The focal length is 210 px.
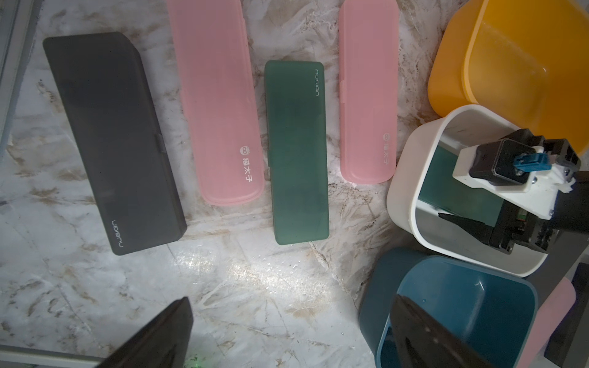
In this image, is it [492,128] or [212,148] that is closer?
[212,148]

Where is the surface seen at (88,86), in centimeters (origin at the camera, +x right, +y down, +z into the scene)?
(-18.7, -9.1, 19.0)

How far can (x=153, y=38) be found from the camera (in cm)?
21.9

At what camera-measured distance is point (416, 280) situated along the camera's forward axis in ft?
1.05

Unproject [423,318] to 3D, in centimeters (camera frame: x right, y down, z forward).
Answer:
(4.8, 4.4, 7.6)

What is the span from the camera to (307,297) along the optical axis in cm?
29.0

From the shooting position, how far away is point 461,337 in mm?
355

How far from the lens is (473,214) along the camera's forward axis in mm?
308

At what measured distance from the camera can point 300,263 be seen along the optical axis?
0.927ft

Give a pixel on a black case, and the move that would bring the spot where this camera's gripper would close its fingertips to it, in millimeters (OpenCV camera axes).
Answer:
[114, 139], offset (-170, -97, 104)

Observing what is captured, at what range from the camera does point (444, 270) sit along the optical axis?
331mm

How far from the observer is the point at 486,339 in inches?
13.08

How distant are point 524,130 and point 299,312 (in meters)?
0.33

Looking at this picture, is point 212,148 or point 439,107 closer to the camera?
point 212,148

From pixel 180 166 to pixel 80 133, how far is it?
8.6 cm

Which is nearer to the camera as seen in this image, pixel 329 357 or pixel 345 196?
pixel 345 196

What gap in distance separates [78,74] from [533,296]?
1.951ft

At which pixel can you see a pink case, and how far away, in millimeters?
(217, 101), 223 millimeters

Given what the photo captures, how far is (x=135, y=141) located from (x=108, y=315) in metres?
0.19

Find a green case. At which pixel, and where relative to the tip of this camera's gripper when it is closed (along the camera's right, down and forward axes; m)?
[296,152], offset (0.006, -0.092, 0.145)
